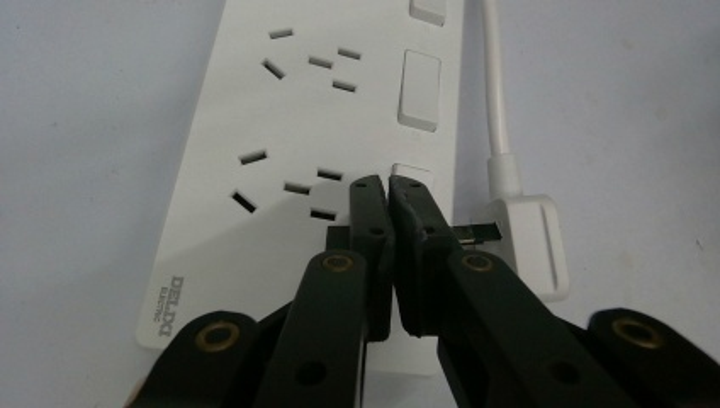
> What is the Euclidean distance between the surface at (503,269) and the surface at (495,51)?
Options: 23.5 centimeters | 10.9 centimeters | 16.0 centimeters | 7.4 centimeters
10.9 centimeters
> depth of the plug at (532,243)
Options: 6.4 centimeters | 11.4 centimeters | 3.6 centimeters
11.4 centimeters
> I'd like to know the distance between the plug at (532,243) and the power strip at (331,128).
Options: 7.2 centimeters | 3.5 centimeters
7.2 centimeters
> What distance is the power strip at (331,128) from the camera at?
Options: 11.7 centimeters | 6.3 centimeters
11.7 centimeters
